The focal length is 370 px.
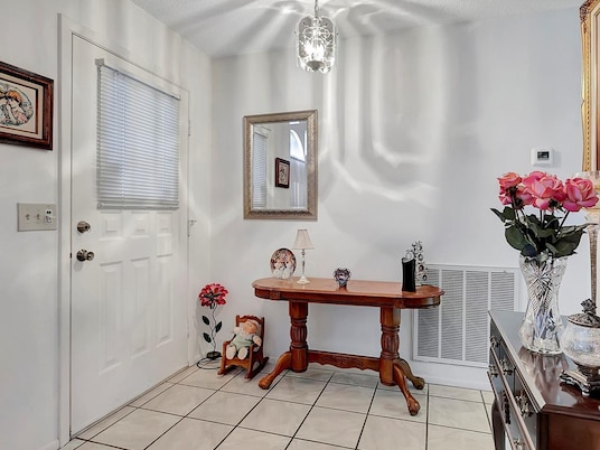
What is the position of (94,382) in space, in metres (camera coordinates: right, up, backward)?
(-1.16, -0.89, -2.20)

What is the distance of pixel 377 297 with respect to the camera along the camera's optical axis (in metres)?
2.27

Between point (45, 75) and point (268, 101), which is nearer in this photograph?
point (45, 75)

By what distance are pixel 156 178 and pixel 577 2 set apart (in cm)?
298

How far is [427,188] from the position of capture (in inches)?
103

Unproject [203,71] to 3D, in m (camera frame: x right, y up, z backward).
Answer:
(-0.80, 1.29, -3.14)

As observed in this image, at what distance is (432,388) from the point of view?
2521 mm

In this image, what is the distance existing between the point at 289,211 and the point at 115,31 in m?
1.62

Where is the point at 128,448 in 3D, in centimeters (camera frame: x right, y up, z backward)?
(-87, -113, -195)

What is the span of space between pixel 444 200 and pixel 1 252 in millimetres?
2510

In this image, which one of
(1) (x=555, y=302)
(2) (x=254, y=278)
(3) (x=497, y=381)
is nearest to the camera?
(1) (x=555, y=302)

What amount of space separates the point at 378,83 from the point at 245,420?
2.43 meters

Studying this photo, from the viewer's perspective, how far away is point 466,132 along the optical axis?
2.51 meters

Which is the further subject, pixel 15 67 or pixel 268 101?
pixel 268 101

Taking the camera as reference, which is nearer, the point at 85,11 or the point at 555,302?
the point at 555,302

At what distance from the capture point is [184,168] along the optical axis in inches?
115

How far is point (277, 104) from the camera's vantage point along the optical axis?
9.89 ft

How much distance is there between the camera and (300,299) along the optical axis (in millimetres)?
2462

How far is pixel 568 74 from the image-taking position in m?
2.29

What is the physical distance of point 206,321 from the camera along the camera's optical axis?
10.1 ft

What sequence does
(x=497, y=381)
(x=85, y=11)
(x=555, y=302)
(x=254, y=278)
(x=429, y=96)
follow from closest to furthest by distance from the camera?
(x=555, y=302) → (x=497, y=381) → (x=85, y=11) → (x=429, y=96) → (x=254, y=278)

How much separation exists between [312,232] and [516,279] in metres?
1.47

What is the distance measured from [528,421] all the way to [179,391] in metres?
2.25
